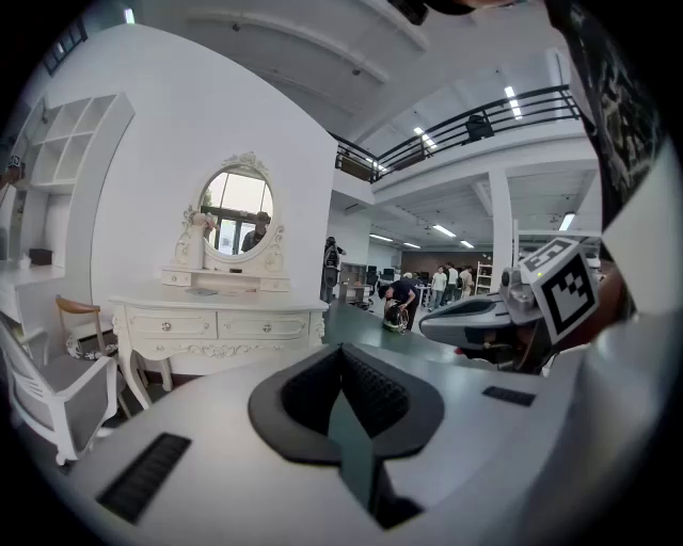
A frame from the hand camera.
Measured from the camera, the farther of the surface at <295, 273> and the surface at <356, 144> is the surface at <356, 144>.
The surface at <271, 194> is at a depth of 36.9 inches.
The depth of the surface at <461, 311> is 6.4 inches.
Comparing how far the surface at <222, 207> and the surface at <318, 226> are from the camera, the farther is the surface at <318, 226>.
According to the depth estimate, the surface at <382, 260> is 205.5 inches from the camera.
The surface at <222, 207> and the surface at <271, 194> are 12.4 inches apart.
